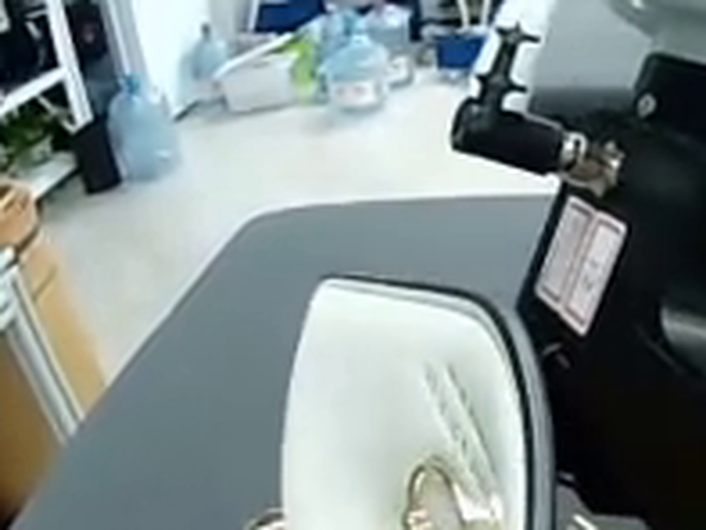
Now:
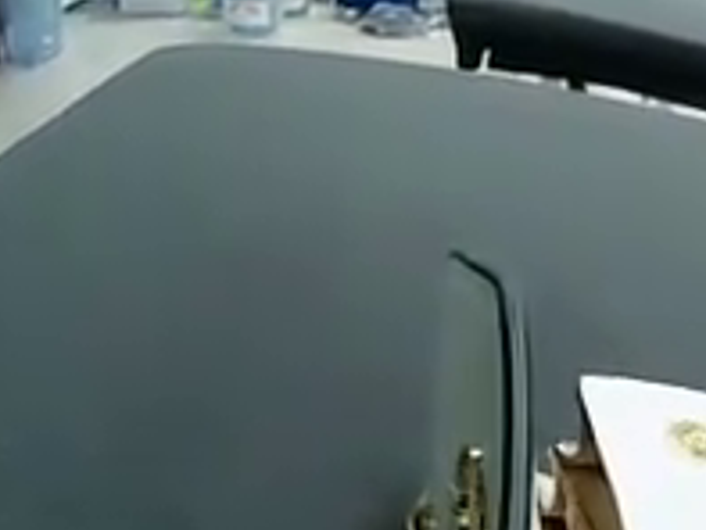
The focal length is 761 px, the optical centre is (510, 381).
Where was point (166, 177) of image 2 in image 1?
[269, 367]
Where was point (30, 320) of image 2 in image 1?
[175, 521]
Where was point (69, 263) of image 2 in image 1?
[200, 465]
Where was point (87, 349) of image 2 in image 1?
out of view
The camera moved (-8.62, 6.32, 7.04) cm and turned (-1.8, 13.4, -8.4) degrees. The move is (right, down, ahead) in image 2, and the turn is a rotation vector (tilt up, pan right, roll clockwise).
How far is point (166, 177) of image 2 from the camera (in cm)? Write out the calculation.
In image 1: (269, 367)
Lens distortion: too large to triangulate
Depth ≈ 42.1 cm
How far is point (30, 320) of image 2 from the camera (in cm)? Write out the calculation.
In image 1: (175, 521)
Lens distortion: too large to triangulate
Depth ≈ 29.8 cm
